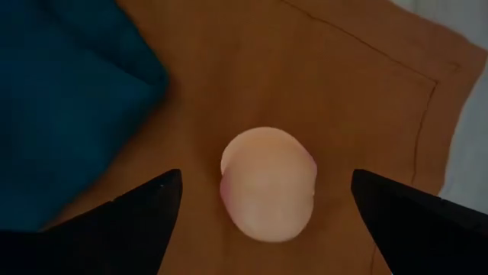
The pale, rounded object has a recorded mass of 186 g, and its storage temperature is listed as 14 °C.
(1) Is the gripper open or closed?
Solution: The gripper is open.
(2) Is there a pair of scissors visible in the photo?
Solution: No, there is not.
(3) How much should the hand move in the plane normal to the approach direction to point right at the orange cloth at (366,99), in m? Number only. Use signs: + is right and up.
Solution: (0.065, 0.027)
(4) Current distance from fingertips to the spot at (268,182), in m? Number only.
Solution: 0.007
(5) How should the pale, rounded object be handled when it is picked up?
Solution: It should be grasped gently from both sides with light, even pressure.
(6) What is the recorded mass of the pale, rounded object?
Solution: The recorded mass of the pale, rounded object is 186 g.
